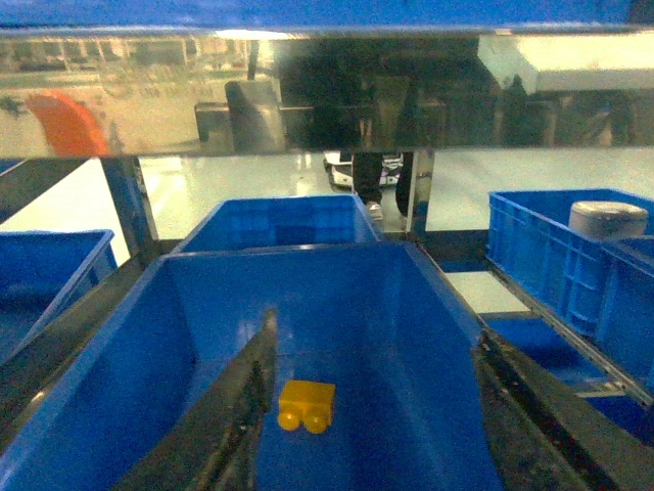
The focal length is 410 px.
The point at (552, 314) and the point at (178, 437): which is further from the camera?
the point at (552, 314)
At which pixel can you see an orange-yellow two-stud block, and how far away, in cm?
(307, 406), 49.0 cm
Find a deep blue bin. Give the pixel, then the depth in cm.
(440, 297), 44.5 cm
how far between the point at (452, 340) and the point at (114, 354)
32.6 cm
